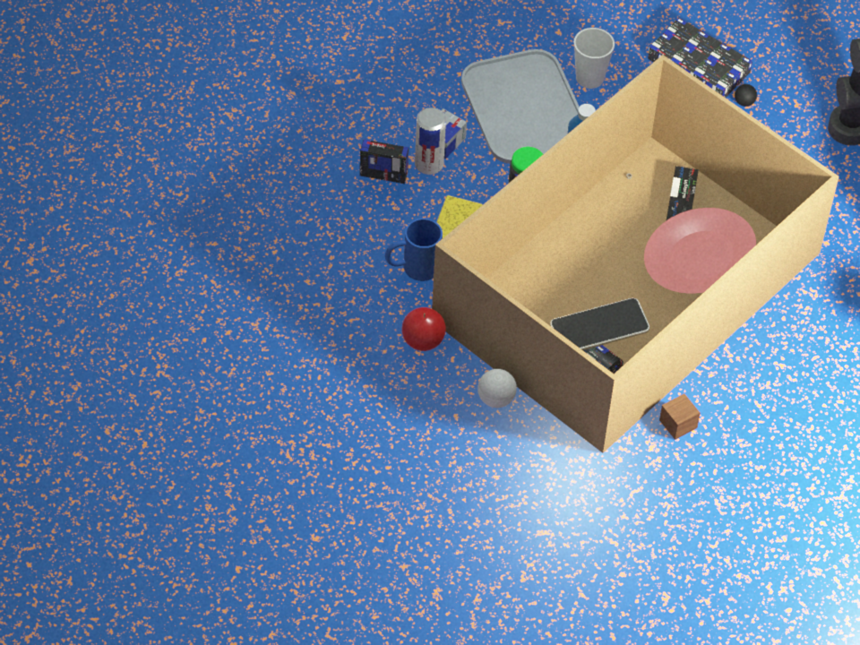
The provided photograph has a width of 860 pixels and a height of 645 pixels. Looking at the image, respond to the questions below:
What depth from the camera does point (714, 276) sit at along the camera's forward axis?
4.77m

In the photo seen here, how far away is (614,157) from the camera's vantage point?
4.96 metres

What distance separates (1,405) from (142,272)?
36.6 centimetres

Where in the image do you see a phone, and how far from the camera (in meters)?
(603, 324), 4.688 meters

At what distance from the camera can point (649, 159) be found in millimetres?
5008

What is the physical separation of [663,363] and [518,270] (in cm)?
38.5

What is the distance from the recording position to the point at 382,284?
482.2 centimetres

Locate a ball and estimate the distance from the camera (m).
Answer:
(745, 95), 5.061 m

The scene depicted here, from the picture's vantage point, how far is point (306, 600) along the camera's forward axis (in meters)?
4.44

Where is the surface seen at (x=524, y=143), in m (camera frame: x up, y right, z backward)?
(0.330, 0.175, -5.019)

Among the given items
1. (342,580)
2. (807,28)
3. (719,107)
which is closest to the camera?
(342,580)

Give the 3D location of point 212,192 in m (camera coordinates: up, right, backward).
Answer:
(0.237, -0.395, -4.932)

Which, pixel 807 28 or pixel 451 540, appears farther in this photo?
pixel 807 28

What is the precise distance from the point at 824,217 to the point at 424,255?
0.71 m

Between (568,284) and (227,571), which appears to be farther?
(568,284)

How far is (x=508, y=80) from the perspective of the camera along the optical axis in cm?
510.9

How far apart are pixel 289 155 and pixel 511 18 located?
1.783ft

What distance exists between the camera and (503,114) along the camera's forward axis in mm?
5059

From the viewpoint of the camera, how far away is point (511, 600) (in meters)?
4.45
